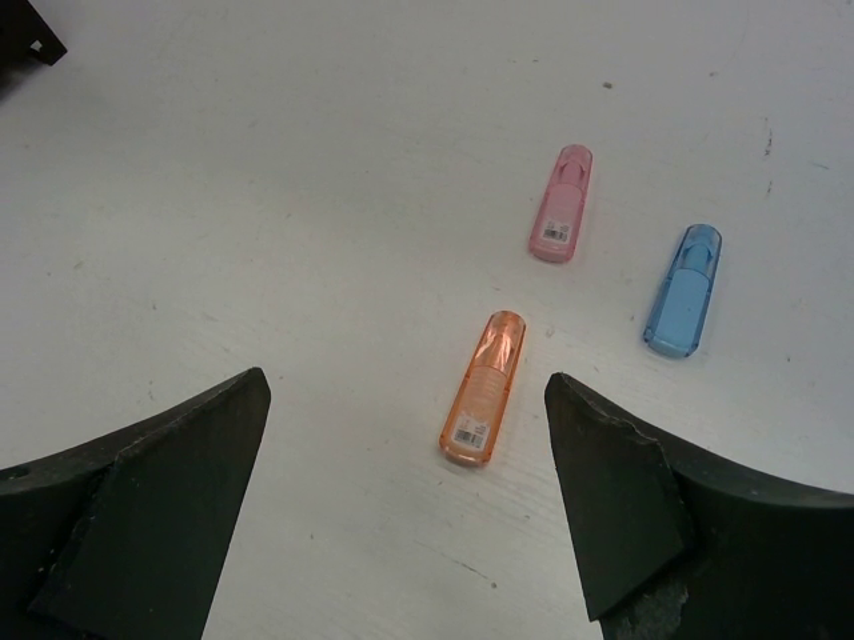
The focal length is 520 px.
Input: What's the span of the short translucent orange plastic marker located at <470, 434> along its longest direction? In inches, please.
Output: 3.4 inches
Input: Which one's nearer, the short translucent orange plastic marker located at <470, 434> or the pink marker located at <558, 219>?
Output: The short translucent orange plastic marker
Input: need width of the short translucent orange plastic marker located at <470, 434>
In inches, please.
Output: 0.9 inches
Input: I want to know how far the blue marker located at <674, 327> is from the camera. In inches, please.
Output: 10.8 inches
